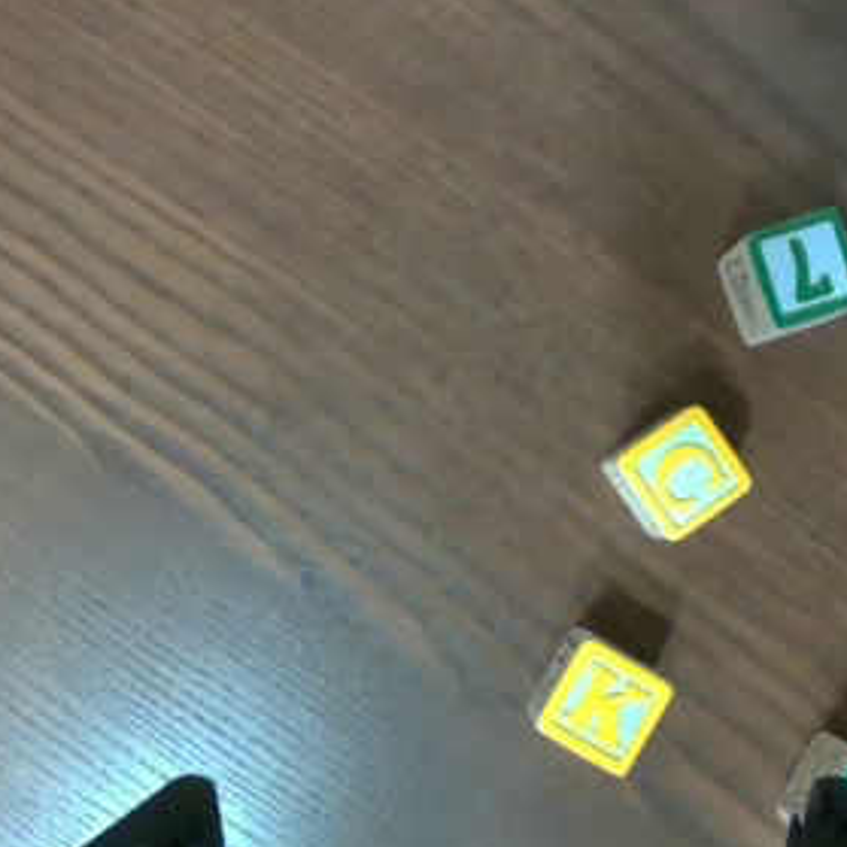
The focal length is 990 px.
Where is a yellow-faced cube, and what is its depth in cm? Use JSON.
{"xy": [681, 475], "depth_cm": 28.3}
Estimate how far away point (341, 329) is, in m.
0.31
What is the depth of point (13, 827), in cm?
30.1
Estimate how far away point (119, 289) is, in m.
0.30
